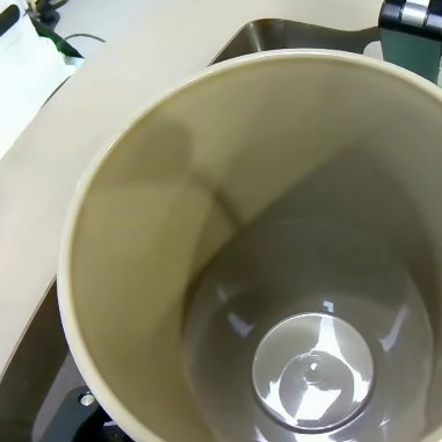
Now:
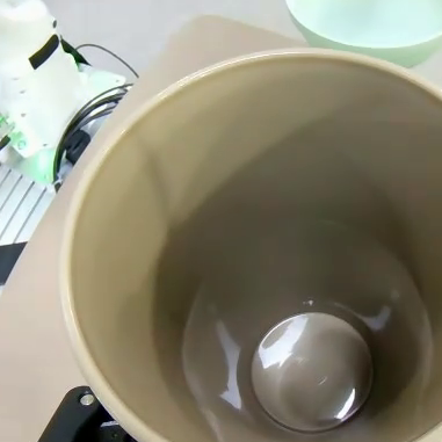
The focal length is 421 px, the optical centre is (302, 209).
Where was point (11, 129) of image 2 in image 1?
out of view
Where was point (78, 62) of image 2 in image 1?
[66, 53]
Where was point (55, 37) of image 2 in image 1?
[14, 8]
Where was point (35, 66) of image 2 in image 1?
out of view
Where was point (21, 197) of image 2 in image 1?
out of view
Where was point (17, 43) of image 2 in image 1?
out of view
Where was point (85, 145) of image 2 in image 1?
hidden
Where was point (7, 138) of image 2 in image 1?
out of view
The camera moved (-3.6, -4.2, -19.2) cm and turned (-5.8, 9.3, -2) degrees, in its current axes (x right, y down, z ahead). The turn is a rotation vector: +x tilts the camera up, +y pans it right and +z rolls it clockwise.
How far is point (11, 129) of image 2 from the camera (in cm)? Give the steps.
In image 1: out of view, so can't triangulate
Estimated depth ≈ 54.7 cm
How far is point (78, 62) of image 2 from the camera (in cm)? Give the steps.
In image 1: (66, 53)
Lens distortion: too large to triangulate
Estimated depth ≈ 67.9 cm
